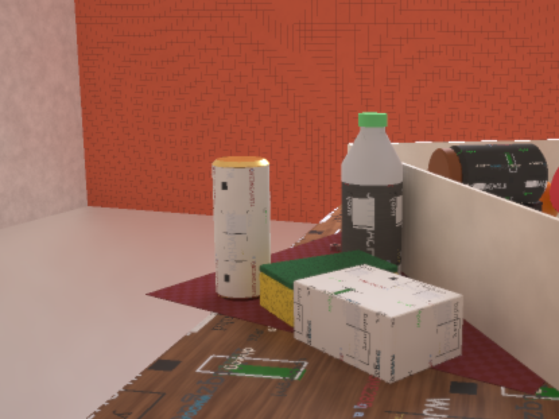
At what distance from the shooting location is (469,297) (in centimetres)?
60.4

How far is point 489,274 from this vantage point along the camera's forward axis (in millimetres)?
563

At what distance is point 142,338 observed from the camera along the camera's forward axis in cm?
234.3

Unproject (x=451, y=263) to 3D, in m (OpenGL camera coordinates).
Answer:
(0.159, -0.050, -0.637)

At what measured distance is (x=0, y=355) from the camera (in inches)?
89.21

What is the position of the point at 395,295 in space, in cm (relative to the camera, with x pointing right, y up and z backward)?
(8.9, -6.6, -53.2)

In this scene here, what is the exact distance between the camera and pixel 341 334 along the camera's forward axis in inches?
21.08

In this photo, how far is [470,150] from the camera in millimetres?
734

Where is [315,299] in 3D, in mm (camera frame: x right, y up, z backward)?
(29, -71, -557)

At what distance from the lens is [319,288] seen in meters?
0.555

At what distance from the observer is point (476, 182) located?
2.369 feet

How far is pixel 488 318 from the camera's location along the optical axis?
57.0 centimetres
